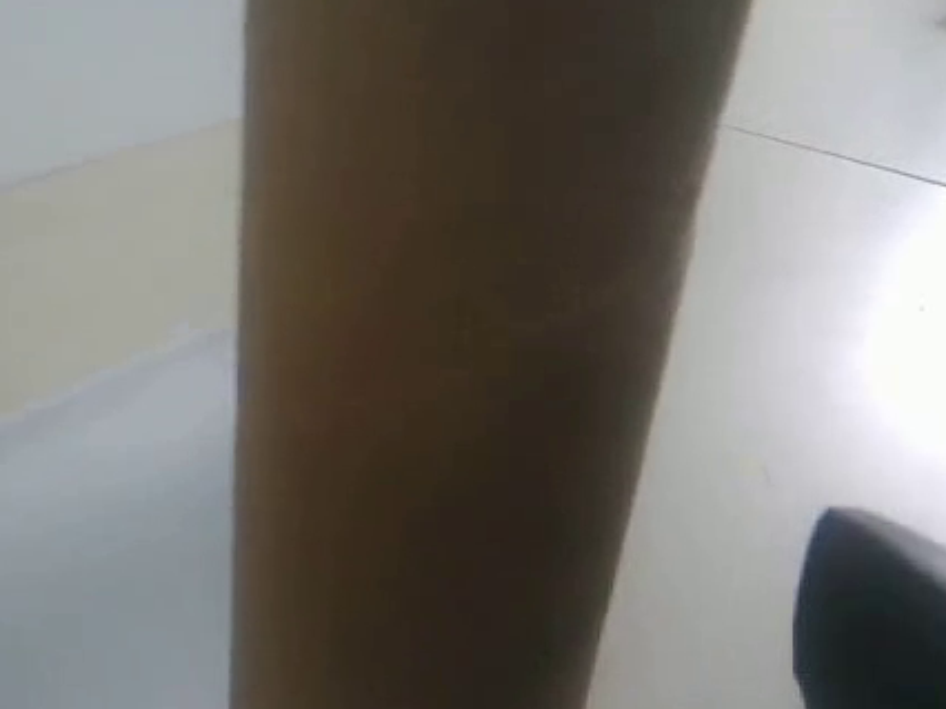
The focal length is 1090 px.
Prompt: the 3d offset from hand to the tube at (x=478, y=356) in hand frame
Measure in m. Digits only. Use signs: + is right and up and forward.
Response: [0.010, 0.033, 0.002]

